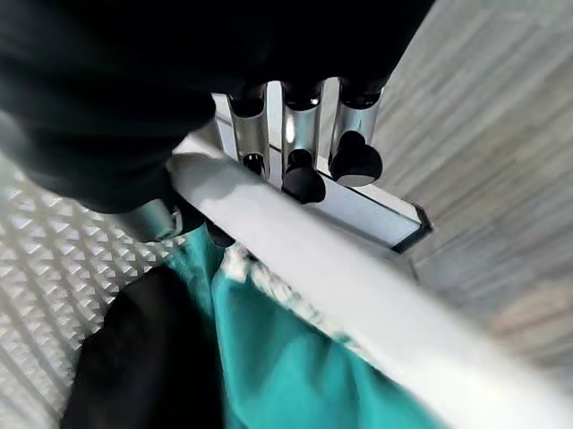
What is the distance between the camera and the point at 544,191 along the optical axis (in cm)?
67.7

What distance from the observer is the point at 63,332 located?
0.590ft

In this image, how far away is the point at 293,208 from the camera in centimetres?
8.6

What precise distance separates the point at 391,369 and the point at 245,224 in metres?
0.056

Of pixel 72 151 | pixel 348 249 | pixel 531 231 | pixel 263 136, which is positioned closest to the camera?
pixel 72 151

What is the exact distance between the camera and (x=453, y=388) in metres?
0.066

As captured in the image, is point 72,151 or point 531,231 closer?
point 72,151

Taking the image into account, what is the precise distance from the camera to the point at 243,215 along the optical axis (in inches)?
3.47

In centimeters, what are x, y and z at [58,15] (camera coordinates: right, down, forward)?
(-3.1, -3.1, 4.1)

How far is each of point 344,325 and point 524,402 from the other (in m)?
0.041

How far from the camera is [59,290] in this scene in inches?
6.83

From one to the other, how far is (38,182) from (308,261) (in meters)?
0.070

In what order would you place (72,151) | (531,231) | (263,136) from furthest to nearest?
(531,231) > (263,136) > (72,151)

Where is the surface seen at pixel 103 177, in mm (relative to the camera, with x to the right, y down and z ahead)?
(-38, -12, 64)

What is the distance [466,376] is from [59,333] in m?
0.216

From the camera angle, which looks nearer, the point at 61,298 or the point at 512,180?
the point at 61,298

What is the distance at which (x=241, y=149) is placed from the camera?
0.137 m

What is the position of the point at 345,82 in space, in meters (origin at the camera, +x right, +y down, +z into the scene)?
(0.026, -0.053, 0.102)

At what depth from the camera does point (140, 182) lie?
0.073 meters

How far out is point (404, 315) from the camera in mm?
71

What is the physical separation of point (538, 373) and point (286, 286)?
0.254ft

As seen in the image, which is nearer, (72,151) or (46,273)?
(72,151)
